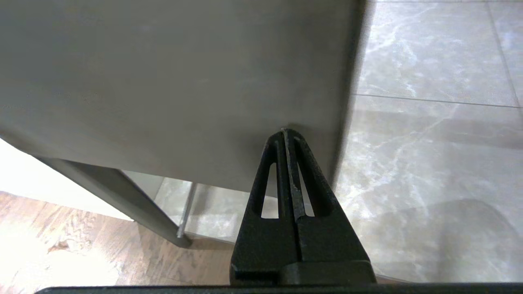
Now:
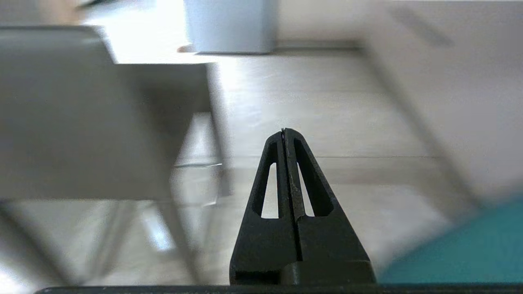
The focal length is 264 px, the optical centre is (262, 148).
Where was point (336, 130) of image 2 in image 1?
[493, 65]
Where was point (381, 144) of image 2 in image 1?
out of view
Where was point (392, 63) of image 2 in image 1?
out of view
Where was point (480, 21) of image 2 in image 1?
out of view
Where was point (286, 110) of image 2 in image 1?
[415, 32]
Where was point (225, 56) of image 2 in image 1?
out of view
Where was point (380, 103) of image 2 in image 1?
out of view
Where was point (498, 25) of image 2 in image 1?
out of view
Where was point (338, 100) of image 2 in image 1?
[501, 18]
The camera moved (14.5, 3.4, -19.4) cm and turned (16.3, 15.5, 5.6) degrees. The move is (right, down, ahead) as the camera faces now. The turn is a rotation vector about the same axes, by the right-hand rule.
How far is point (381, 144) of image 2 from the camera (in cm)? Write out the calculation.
In image 1: out of view, so can't triangulate
Depth by eye ≈ 133.7 cm
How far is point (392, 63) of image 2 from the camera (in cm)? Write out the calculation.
In image 1: out of view, so can't triangulate
Depth by eye ≈ 149.2 cm
